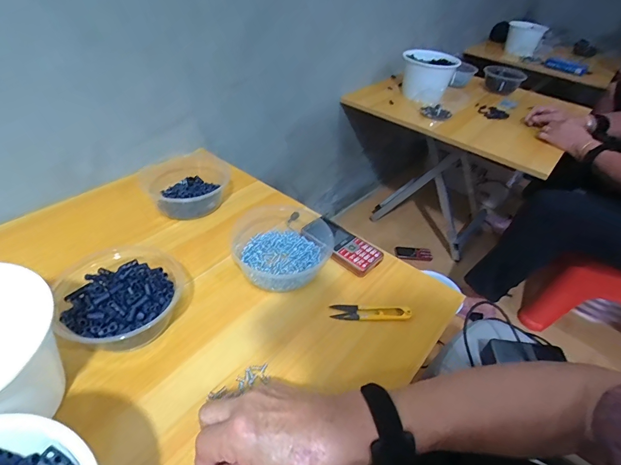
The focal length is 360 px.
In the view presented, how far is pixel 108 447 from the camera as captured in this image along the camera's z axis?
13.57 inches

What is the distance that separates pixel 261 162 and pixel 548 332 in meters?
1.01

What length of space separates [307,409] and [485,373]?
0.519 ft

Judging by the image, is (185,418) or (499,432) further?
(185,418)

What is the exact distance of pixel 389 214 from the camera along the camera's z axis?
1.48m

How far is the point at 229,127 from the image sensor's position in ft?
2.74

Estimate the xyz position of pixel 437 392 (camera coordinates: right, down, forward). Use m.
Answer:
(0.110, 0.138, 0.313)

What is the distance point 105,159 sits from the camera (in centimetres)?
66.1

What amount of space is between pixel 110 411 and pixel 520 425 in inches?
14.80

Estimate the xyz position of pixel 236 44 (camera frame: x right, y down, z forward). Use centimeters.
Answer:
(-16.2, -41.2, 79.6)

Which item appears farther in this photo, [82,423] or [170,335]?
[170,335]

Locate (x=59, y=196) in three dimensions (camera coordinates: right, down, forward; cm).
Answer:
(-43.2, -6.2, 62.5)

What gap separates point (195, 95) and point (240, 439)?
2.199ft

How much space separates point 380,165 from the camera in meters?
1.90

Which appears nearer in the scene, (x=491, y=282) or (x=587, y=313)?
(x=491, y=282)

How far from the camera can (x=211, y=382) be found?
0.40m

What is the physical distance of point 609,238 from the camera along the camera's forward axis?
818 millimetres

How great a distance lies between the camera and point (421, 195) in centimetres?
151.2

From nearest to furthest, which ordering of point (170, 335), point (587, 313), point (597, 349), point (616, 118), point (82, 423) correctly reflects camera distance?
point (82, 423) → point (170, 335) → point (616, 118) → point (597, 349) → point (587, 313)

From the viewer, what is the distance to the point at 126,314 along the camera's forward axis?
41.1cm

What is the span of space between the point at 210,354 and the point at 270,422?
16.8 centimetres

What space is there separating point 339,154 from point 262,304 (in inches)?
33.77

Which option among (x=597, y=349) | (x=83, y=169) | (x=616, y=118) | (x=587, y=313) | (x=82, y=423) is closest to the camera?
(x=82, y=423)
